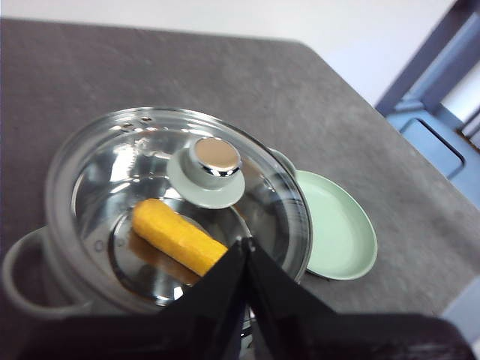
**Question:** Fingertips to the corn @ 179,236, what's the distance? (Unit: centimetres)
**Answer:** 21.8

